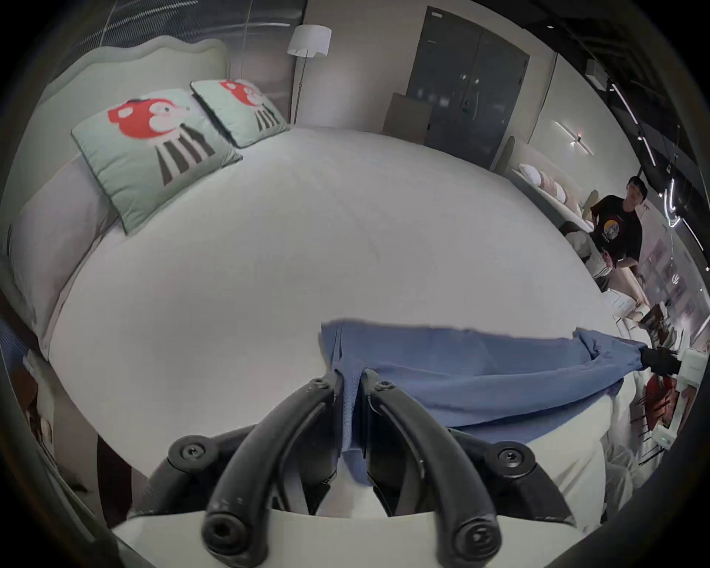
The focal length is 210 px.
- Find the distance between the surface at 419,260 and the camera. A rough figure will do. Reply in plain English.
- The camera is separated from the surface at 419,260 by 0.31 metres.
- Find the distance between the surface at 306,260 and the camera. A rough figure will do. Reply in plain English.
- The camera is separated from the surface at 306,260 by 0.27 metres.
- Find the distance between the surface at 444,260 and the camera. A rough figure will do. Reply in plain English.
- The camera is separated from the surface at 444,260 by 0.32 metres.
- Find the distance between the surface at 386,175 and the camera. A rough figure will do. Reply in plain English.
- The camera is separated from the surface at 386,175 by 0.53 metres.
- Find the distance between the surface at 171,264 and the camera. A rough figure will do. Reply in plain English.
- The camera is separated from the surface at 171,264 by 0.23 metres.
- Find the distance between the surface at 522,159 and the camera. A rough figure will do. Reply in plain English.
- The camera is separated from the surface at 522,159 by 1.91 metres.
